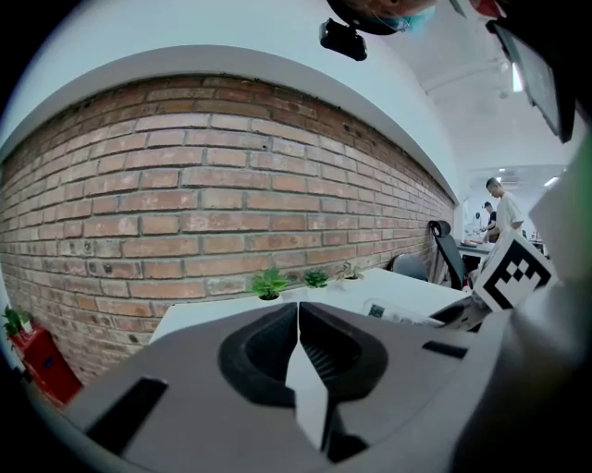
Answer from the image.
how far apart the point at (190, 241) and the point at (352, 335)
Use cm. Digits only.
Answer:
37.7
In this picture, how far from the camera is the point at (189, 222) (cm)? Digits only.
Answer:
29.3
camera to the point at (301, 140) distance pls
Use cm. Digits only.
Answer:
40.0
As seen in the photo, which lies farther from the camera: the point at (215, 332) or the point at (222, 187)?
Answer:
point at (222, 187)
How far apart are the point at (325, 269) and the point at (222, 187) in real space, point to point (cm)? Digits only.
Answer:
40.4
Say the depth of the point at (325, 269). Use cm. Digits only.
Answer:
47.2
